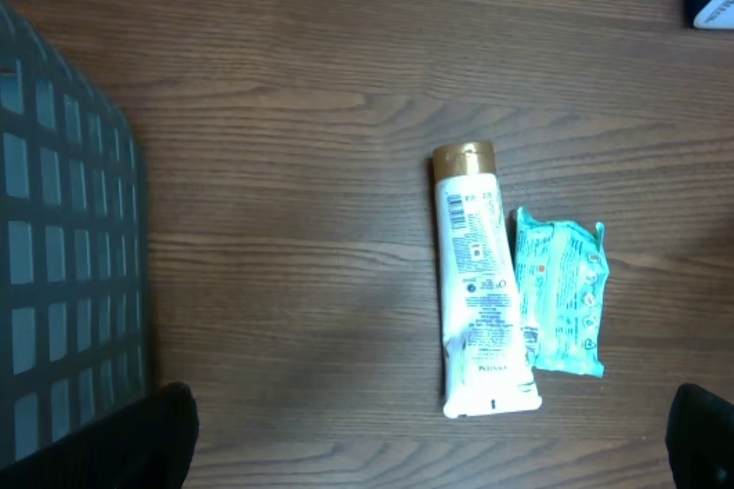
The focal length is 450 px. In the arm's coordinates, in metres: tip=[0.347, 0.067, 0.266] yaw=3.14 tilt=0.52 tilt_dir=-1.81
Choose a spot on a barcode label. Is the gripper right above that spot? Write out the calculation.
Barcode label: pixel (455, 200)
Where the gripper would land: (379, 308)
Error right in the image ≈ 0.054 m
Error up in the image ≈ 0.082 m
Image right, in the arm's axes = (cos(yaw), sin(yaw)) = (cos(3.14), sin(3.14)) = (-1.000, 0.002)
Image up, in the arm's axes = (-sin(yaw), cos(yaw)) = (-0.002, -1.000)
Move = error right × image right + error up × image up = 0.054 × (-1.000, 0.002) + 0.082 × (-0.002, -1.000) = (-0.054, -0.082) m
Goal = tip + move = (0.347, 0.067) + (-0.054, -0.082) = (0.293, -0.015) m
Length of the move = √((-0.054)² + (-0.082)²) = 0.098 m
Lined up (within 0.02 m)? 0.098 ≥ 0.02, so no
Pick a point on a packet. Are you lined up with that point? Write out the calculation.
Packet: pixel (563, 271)
Where the gripper would land: (379, 308)
Error right in the image ≈ 0.144 m
Error up in the image ≈ 0.031 m
Image right, in the arm's axes = (cos(yaw), sin(yaw)) = (cos(3.14), sin(3.14)) = (-1.000, 0.002)
Image up, in the arm's axes = (-sin(yaw), cos(yaw)) = (-0.002, -1.000)
Move = error right × image right + error up × image up = 0.144 × (-1.000, 0.002) + 0.031 × (-0.002, -1.000) = (-0.144, -0.031) m
Goal = tip + move = (0.347, 0.067) + (-0.144, -0.031) = (0.203, 0.036) m
Length of the move = √((-0.144)² + (-0.031)²) = 0.147 m
Lined up (within 0.02 m)? 0.147 ≥ 0.02, so no
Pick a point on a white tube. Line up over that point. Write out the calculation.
White tube: pixel (488, 377)
Where the gripper would land: (379, 308)
Error right in the image ≈ 0.082 m
Error up in the image ≈ -0.050 m
Image right, in the arm's axes = (cos(yaw), sin(yaw)) = (cos(3.14), sin(3.14)) = (-1.000, 0.002)
Image up, in the arm's axes = (-sin(yaw), cos(yaw)) = (-0.002, -1.000)
Move = error right × image right + error up × image up = 0.082 × (-1.000, 0.002) + (-0.050) × (-0.002, -1.000) = (-0.082, 0.050) m
Goal = tip + move = (0.347, 0.067) + (-0.082, 0.050) = (0.265, 0.117) m
Length of the move = √((-0.082)² + 0.050²) = 0.096 m
Lined up already (within 0.02 m)? 0.096 ≥ 0.02, so no
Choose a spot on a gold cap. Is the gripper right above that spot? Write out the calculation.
Gold cap: pixel (460, 159)
Where the gripper would land: (379, 308)
Error right in the image ≈ 0.058 m
Error up in the image ≈ 0.113 m
Image right, in the arm's axes = (cos(yaw), sin(yaw)) = (cos(3.14), sin(3.14)) = (-1.000, 0.002)
Image up, in the arm's axes = (-sin(yaw), cos(yaw)) = (-0.002, -1.000)
Move = error right × image right + error up × image up = 0.058 × (-1.000, 0.002) + 0.113 × (-0.002, -1.000) = (-0.058, -0.113) m
Goal = tip + move = (0.347, 0.067) + (-0.058, -0.113) = (0.289, -0.046) m
Length of the move = √((-0.058)² + (-0.113)²) = 0.127 m
Lined up (within 0.02 m)? 0.127 ≥ 0.02, so no
